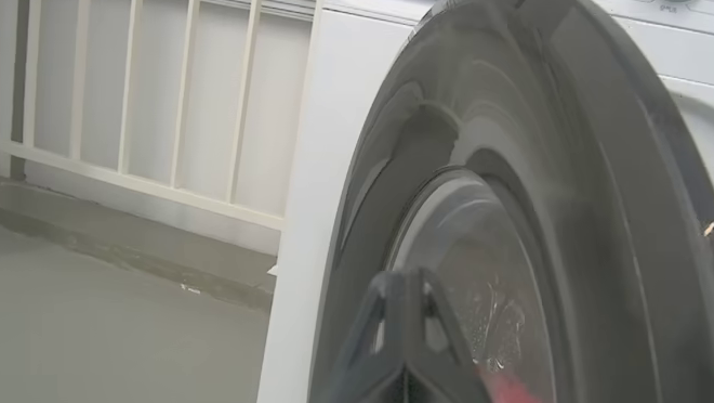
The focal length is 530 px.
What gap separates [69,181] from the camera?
1413 millimetres

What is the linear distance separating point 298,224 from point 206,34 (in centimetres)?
81.5

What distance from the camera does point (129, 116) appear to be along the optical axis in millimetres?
1261

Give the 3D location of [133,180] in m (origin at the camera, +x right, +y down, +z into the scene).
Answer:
(-0.529, -0.050, 1.299)

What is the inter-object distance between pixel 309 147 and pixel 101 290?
3.212 ft

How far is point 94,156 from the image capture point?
4.346 ft

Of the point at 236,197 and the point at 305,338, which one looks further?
the point at 236,197

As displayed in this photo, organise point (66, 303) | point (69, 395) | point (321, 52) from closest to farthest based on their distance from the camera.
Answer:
1. point (321, 52)
2. point (69, 395)
3. point (66, 303)

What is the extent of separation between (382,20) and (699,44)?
25.5 centimetres

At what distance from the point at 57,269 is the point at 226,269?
42.1 centimetres

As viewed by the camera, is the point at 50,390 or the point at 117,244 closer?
the point at 50,390

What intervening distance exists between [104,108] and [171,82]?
18.7cm

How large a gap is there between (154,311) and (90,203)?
409 millimetres

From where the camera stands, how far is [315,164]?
499mm

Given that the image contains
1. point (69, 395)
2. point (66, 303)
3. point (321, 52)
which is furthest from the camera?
point (66, 303)

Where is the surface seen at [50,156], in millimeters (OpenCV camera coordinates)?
(-742, -109, 1327)

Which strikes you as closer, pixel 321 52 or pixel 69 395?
pixel 321 52

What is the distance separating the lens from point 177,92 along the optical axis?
48.53 inches

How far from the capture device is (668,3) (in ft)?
1.277

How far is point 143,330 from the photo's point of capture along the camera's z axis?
113.7cm

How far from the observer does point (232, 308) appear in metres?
1.286

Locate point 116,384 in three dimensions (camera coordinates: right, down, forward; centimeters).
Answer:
(-42.6, 32.6, 96.9)

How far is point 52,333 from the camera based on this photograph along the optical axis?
1079 mm
